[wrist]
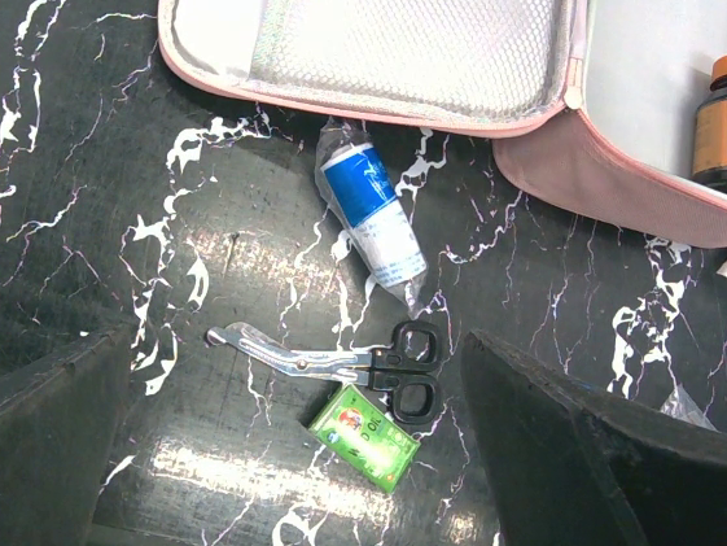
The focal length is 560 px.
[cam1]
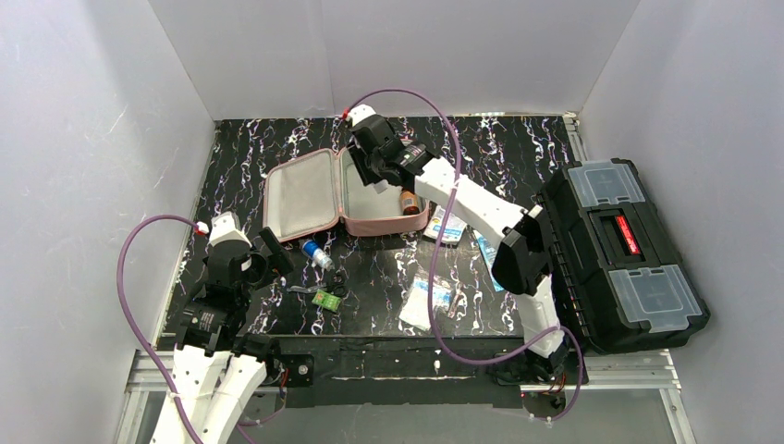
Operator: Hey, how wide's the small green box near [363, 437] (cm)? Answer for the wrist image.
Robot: about 3.3 cm
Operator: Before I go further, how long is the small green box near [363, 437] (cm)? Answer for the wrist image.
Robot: about 6.1 cm
